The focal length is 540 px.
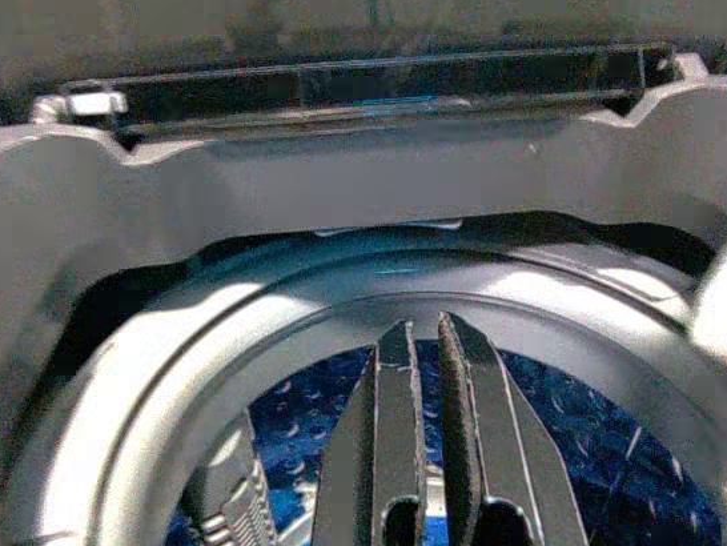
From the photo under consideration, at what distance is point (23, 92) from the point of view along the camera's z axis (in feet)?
0.923

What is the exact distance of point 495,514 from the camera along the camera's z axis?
0.068 meters

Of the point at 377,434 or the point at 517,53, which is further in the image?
the point at 517,53

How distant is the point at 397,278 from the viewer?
383 mm

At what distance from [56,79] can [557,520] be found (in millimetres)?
313

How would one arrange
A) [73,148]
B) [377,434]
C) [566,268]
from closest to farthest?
[377,434] → [73,148] → [566,268]

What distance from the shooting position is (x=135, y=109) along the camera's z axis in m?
0.281

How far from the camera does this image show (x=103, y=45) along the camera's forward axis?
0.278 m

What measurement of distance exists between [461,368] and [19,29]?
0.971 ft

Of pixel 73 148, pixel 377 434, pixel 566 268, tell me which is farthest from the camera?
pixel 566 268

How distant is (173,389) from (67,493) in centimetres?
8.1

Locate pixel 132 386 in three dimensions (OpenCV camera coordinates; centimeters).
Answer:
(-13.4, 6.6, 31.2)

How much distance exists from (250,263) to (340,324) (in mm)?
81

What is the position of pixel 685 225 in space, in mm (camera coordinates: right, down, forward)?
(197, -29, 333)

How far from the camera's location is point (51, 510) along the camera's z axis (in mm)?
262

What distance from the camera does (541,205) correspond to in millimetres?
331

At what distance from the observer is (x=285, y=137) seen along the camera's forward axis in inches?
11.18

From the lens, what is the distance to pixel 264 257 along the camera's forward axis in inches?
14.25

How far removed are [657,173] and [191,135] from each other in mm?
261

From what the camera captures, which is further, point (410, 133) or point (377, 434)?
point (410, 133)

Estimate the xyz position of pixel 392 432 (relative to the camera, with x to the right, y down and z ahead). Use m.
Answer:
(0.004, 0.023, 0.077)

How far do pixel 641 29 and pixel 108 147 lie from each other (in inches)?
11.97

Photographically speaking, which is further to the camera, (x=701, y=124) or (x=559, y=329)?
(x=559, y=329)
